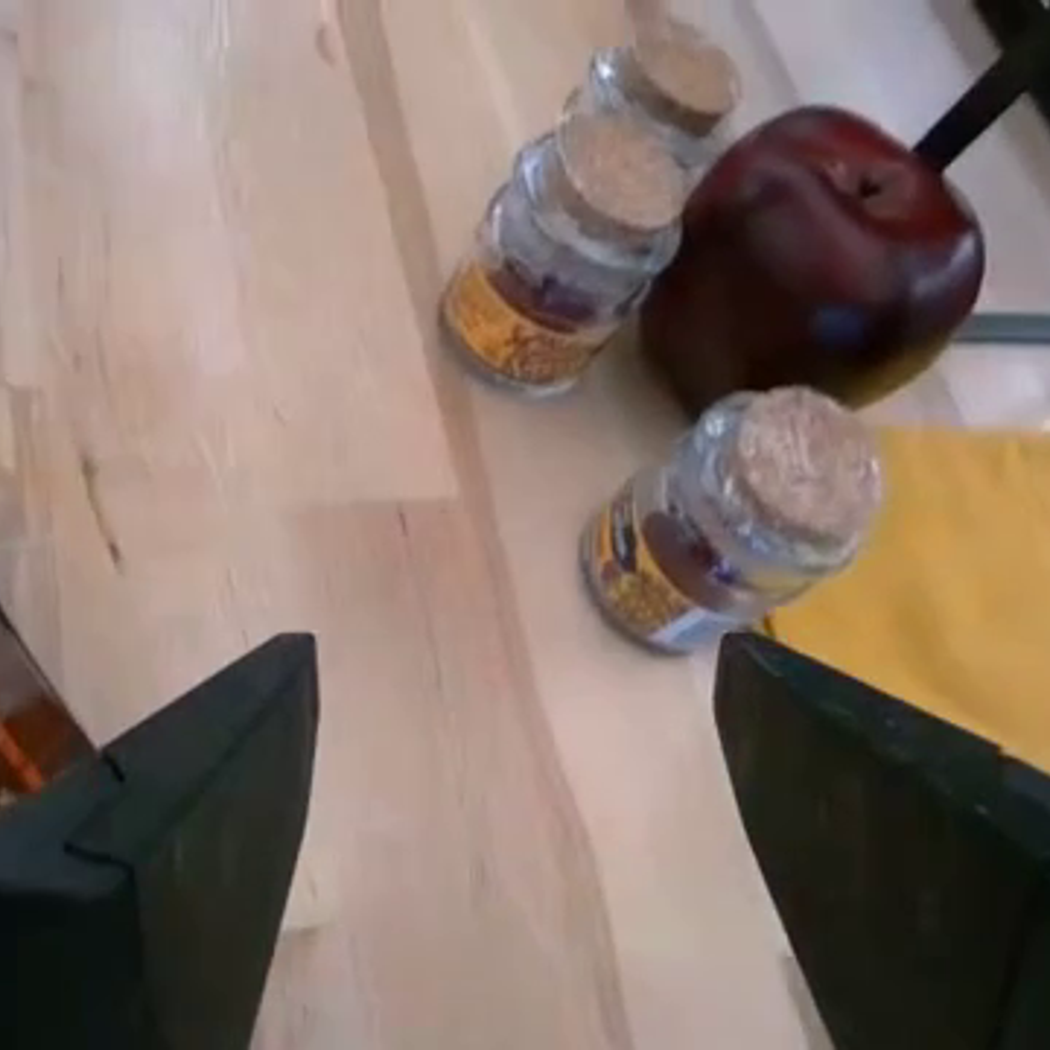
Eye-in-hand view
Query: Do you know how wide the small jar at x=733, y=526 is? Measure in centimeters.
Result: Approx. 3.7 centimeters.
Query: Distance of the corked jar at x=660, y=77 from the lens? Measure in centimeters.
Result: Approx. 21.4 centimeters.
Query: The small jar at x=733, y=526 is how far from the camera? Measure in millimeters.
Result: Approx. 176 millimeters.
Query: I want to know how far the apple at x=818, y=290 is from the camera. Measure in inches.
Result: Approx. 7.7 inches.
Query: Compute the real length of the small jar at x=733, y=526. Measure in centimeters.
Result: Approx. 6.4 centimeters.
